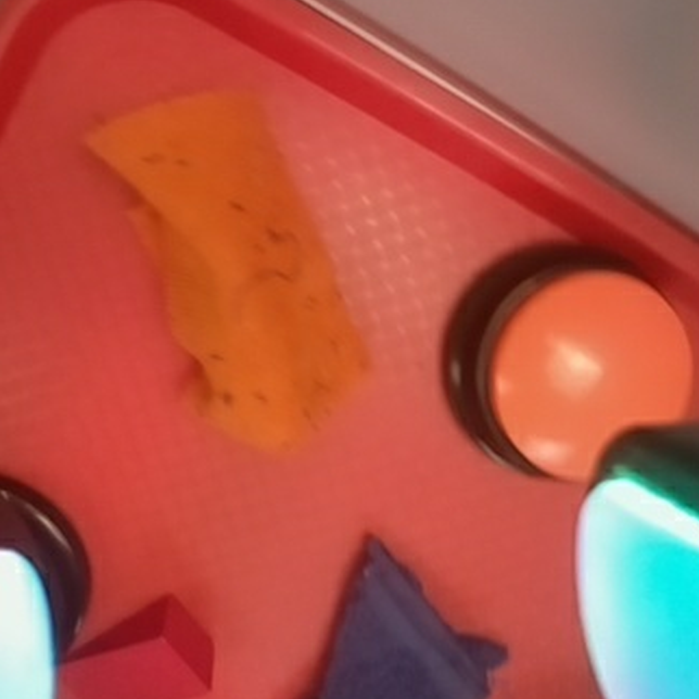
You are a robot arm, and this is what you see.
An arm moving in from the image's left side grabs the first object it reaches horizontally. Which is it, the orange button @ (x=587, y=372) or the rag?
the rag
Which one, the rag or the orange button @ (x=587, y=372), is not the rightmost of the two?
the rag
